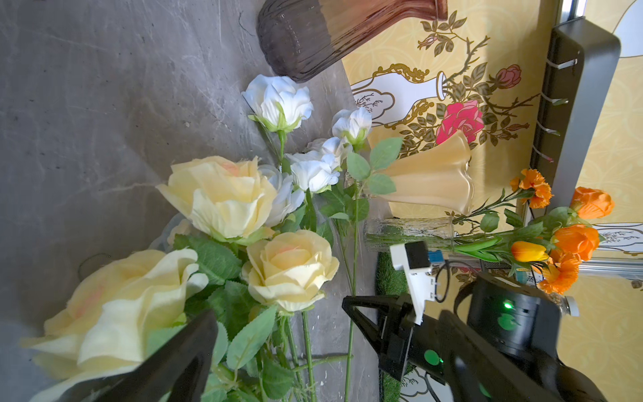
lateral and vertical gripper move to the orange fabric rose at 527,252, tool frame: 0.34 metres to the right, 0.16 metres down
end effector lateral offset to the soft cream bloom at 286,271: 0.03 metres to the left
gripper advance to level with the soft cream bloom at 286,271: 0.06 metres
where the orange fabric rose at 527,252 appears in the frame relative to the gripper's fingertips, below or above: above
